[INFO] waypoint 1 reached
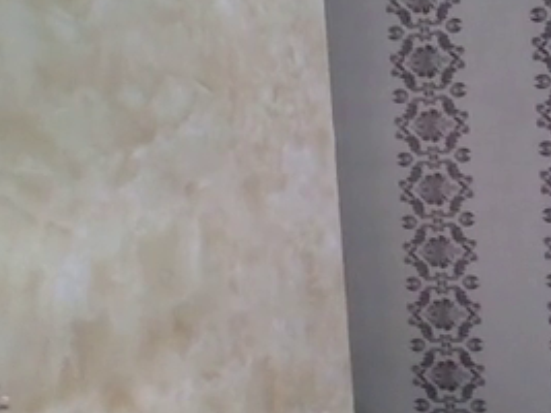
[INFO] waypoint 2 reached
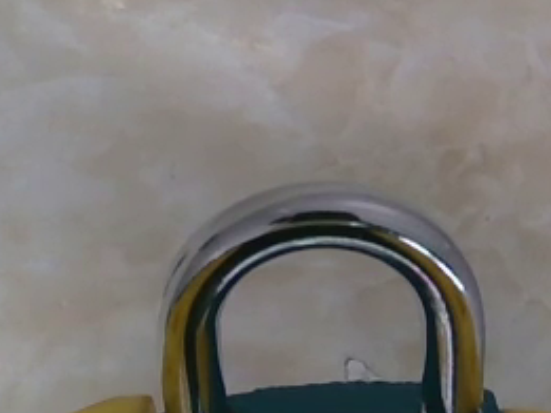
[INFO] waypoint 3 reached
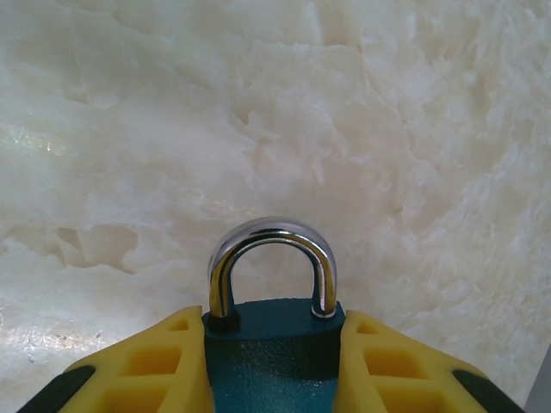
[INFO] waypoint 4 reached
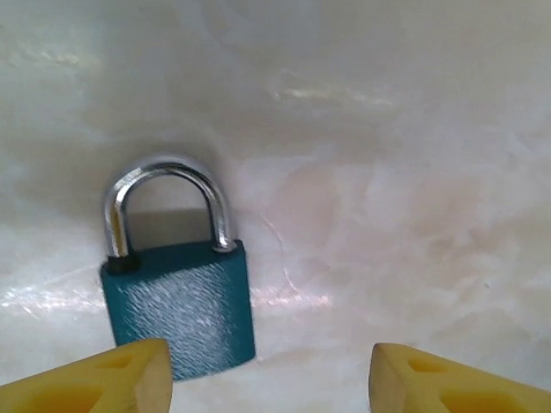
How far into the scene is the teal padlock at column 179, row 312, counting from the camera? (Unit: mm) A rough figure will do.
116 mm
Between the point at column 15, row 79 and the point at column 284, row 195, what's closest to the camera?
the point at column 15, row 79
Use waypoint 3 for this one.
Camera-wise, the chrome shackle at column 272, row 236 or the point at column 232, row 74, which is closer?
the chrome shackle at column 272, row 236
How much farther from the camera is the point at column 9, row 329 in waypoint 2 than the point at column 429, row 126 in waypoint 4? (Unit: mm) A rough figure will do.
61 mm
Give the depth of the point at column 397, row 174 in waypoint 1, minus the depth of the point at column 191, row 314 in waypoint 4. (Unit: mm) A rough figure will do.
655 mm
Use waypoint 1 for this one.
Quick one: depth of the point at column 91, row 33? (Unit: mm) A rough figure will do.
425 mm
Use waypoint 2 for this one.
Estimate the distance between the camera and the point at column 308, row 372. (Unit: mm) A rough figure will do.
237 mm
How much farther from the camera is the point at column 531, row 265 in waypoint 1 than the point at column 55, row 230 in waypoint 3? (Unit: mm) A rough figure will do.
552 mm
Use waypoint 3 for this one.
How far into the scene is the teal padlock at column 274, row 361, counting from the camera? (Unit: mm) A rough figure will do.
83 mm
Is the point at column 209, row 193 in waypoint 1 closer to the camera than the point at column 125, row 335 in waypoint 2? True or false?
false
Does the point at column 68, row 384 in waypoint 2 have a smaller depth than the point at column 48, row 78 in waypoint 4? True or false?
false
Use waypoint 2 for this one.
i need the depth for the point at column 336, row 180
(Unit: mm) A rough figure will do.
216 mm
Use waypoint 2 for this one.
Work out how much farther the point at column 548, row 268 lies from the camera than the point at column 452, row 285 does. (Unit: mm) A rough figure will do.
188 mm
